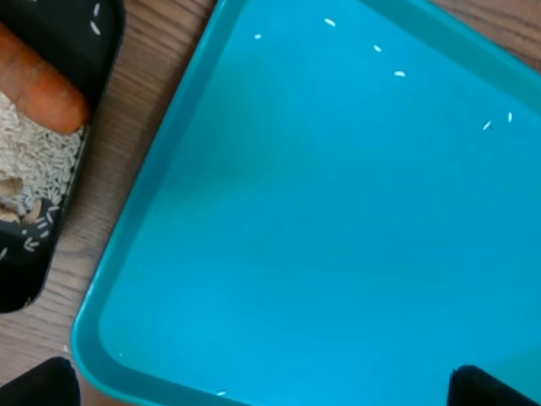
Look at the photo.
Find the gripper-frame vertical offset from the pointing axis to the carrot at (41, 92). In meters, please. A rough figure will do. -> Up 0.03 m
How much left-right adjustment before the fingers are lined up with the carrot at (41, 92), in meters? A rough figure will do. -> Left 0.11 m
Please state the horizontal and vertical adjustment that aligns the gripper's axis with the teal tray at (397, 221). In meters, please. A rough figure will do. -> Right 0.09 m; down 0.07 m
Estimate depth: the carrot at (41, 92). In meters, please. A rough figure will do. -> 0.23 m
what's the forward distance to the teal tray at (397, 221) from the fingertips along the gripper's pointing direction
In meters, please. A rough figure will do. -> 0.21 m
